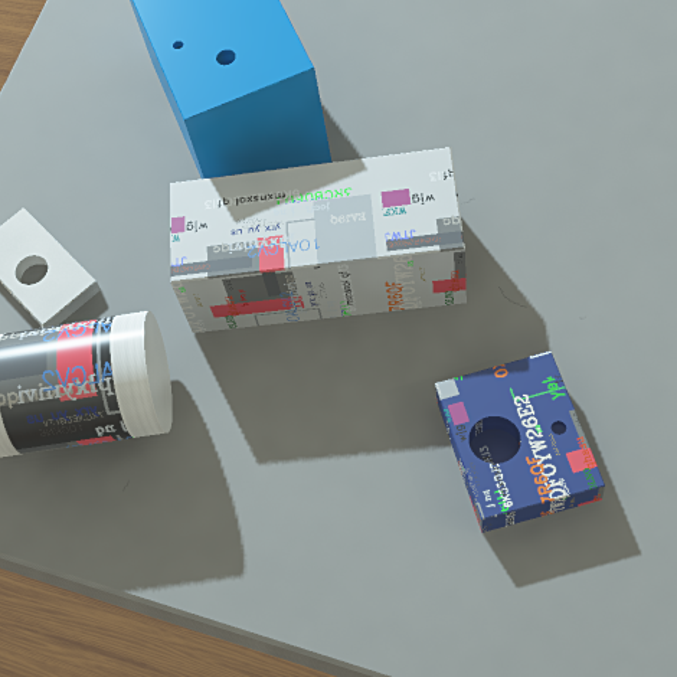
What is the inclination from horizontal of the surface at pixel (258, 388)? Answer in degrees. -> 0°
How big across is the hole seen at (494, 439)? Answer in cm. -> 2 centimetres
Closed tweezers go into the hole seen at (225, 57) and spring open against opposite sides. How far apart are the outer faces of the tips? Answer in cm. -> 1 centimetre
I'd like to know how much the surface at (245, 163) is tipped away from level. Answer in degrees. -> 90°
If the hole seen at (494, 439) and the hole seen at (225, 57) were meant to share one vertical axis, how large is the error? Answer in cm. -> 20 centimetres
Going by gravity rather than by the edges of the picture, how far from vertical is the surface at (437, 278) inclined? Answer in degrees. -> 0°
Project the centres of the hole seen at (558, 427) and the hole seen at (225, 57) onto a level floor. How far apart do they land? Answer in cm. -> 21 centimetres
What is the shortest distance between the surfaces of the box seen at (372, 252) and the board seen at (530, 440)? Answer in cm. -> 4 centimetres
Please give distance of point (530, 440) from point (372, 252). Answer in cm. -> 10 centimetres
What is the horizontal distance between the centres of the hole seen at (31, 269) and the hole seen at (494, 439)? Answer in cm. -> 24 centimetres
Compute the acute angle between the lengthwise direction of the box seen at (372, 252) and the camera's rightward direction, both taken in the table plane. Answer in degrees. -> 4°
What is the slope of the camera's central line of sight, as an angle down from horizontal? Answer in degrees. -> 63°
